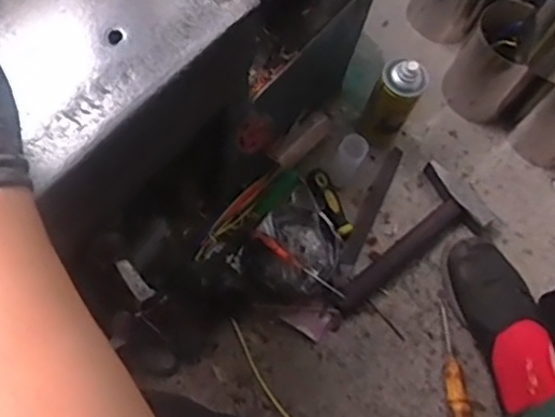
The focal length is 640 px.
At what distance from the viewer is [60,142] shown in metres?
0.478

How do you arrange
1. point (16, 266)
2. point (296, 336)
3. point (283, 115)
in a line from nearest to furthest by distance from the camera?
point (16, 266), point (296, 336), point (283, 115)

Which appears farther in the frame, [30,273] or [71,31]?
[71,31]

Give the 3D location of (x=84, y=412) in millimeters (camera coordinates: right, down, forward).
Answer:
(-92, 96, 311)

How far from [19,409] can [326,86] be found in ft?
2.548

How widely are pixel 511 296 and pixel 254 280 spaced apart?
340 mm

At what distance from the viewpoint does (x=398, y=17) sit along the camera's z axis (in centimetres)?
111.0

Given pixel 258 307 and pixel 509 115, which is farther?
pixel 509 115

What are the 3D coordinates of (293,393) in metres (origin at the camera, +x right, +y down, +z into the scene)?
(0.019, 0.236, 0.858)

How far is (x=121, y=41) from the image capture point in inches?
20.43

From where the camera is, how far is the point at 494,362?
876 mm

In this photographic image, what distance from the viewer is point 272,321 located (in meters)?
0.885

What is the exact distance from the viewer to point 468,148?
1.037 m

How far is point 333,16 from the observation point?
804mm

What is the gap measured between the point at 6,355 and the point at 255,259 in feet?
1.890

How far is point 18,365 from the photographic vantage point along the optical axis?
1.052 ft

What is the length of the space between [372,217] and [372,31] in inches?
13.50

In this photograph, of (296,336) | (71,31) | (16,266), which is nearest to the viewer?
(16,266)

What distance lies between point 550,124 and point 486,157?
10.5cm

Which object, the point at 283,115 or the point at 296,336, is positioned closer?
the point at 296,336

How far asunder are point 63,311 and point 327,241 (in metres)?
0.573

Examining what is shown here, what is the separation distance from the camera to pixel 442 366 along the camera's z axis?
0.899 m

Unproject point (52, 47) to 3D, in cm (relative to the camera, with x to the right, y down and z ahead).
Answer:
(-18.6, -13.2, 51.0)
